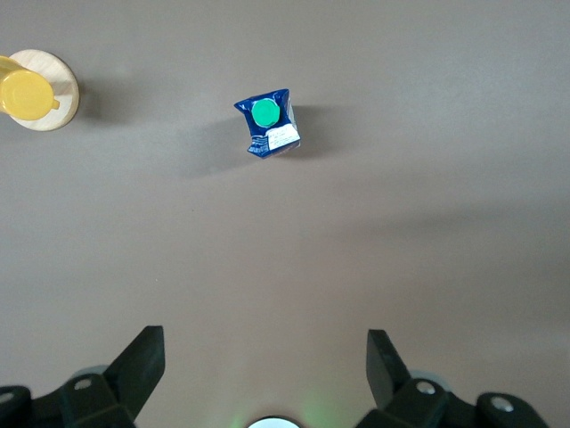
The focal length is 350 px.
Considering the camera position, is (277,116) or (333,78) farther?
(333,78)

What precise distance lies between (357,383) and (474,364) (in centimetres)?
24.1

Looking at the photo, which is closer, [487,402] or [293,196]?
[487,402]

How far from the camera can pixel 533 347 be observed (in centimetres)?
69.2

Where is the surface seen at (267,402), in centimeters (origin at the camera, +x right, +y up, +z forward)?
(-4.2, -38.4, 71.5)

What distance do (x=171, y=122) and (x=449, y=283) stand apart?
1.963 ft

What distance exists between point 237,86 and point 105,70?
0.742ft

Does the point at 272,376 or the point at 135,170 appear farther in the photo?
the point at 272,376

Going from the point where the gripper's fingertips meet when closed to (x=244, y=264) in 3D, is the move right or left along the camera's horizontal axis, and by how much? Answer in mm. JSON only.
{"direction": "left", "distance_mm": 72}

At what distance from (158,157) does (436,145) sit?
1.634 feet

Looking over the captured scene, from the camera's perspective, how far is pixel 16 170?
2.024ft

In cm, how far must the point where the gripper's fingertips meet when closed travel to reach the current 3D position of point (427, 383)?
8.0

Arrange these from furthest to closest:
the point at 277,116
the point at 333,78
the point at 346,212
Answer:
the point at 346,212 > the point at 333,78 > the point at 277,116

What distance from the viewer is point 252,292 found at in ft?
2.188

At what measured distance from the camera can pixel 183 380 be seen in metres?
0.703

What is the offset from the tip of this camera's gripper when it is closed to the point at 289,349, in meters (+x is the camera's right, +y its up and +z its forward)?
(0.015, -0.201, 0.527)

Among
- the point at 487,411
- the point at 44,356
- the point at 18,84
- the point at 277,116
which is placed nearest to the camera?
the point at 487,411

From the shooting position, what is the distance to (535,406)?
71.8 centimetres

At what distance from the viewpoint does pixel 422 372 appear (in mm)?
698

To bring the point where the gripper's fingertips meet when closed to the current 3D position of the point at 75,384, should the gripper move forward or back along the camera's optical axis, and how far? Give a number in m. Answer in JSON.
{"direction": "back", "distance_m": 0.058}

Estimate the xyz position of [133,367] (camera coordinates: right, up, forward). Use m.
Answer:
(-0.054, -0.053, 0.120)

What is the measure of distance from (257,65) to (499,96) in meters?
0.422

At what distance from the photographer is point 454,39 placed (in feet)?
1.897

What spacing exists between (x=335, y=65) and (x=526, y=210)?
442mm

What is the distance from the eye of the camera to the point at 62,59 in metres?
0.580

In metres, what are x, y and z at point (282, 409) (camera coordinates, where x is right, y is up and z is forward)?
(-0.010, -0.401, 0.718)

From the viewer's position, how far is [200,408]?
0.717 meters
